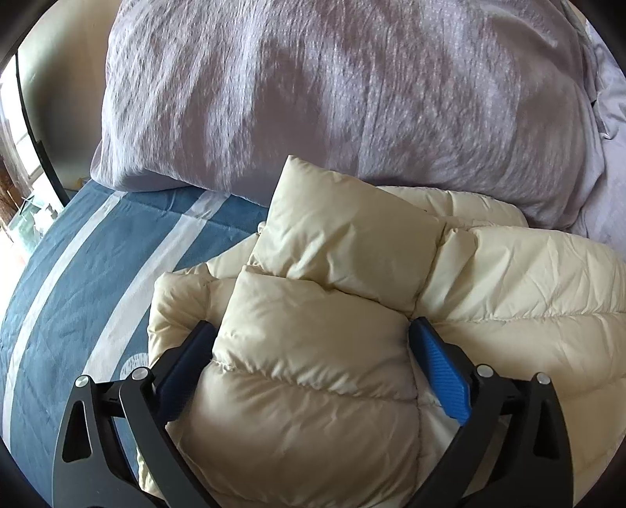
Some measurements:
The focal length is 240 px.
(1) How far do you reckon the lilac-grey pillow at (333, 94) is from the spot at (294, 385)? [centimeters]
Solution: 13.8 cm
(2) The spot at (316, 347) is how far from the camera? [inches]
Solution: 3.0 in
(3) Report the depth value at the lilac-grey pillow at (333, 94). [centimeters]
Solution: 11.0 cm
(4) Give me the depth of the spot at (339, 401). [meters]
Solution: 0.069 m
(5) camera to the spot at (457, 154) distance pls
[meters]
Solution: 0.118 m
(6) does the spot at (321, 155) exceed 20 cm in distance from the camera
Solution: nope
